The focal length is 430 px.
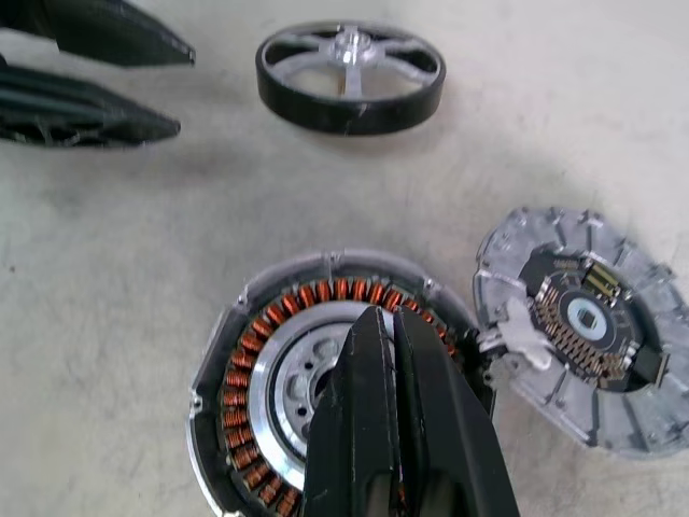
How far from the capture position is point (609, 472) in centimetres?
13.6

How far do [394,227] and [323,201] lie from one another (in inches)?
1.26

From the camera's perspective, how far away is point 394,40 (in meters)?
0.204

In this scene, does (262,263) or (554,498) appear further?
(262,263)

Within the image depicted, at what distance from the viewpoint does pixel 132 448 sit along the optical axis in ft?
0.446

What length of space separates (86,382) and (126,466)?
0.033 metres

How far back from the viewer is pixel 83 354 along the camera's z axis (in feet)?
0.492

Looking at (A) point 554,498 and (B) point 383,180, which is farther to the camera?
(B) point 383,180

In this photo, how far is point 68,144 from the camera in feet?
0.465

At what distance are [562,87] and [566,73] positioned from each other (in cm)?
1.2

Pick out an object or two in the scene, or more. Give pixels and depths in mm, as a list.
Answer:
- motor housing [258, 389]: 123 mm

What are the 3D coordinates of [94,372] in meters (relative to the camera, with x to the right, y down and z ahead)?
(-0.086, 0.039, 0.147)

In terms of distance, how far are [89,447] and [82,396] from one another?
0.017m

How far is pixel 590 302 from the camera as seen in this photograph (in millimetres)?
148

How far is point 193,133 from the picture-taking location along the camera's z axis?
0.198 metres

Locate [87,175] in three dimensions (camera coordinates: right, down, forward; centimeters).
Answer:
(-11.1, -3.7, 18.6)

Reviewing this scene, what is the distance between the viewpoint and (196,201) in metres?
0.180

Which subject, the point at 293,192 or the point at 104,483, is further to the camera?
the point at 293,192
